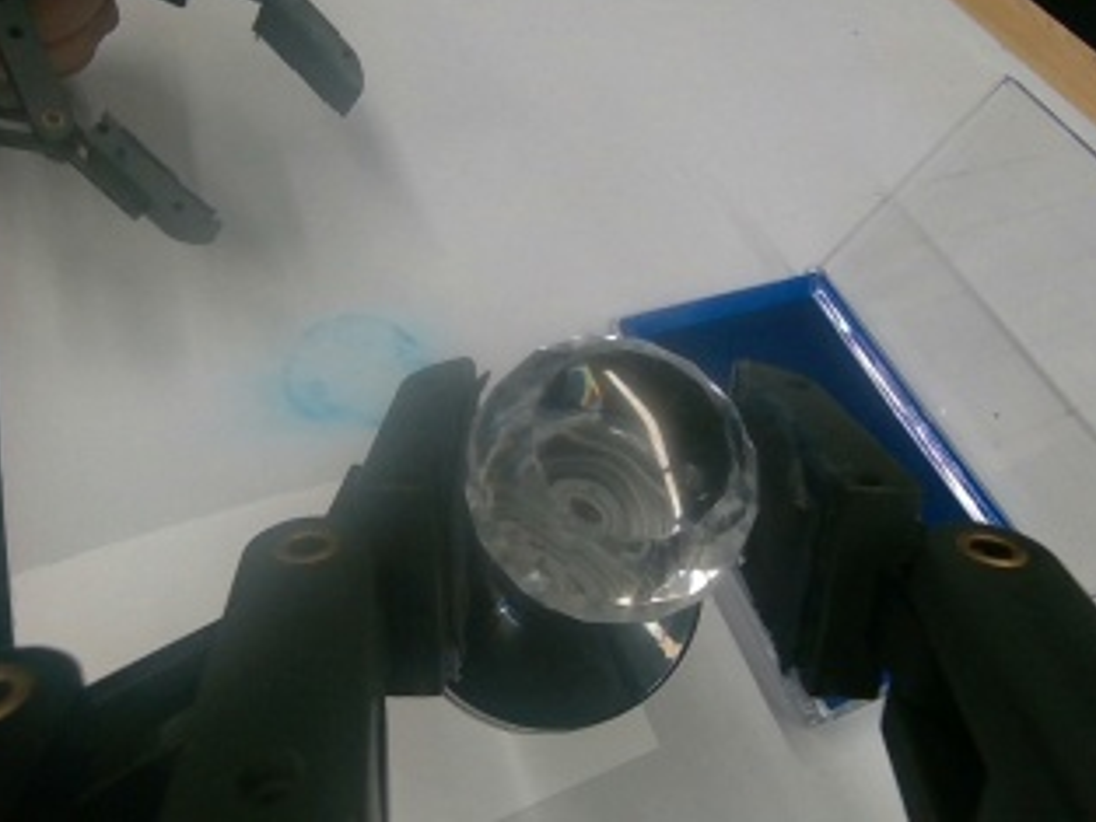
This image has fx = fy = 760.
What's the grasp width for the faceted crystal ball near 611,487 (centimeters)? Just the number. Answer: 3.2
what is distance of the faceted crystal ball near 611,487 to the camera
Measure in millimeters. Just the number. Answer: 87
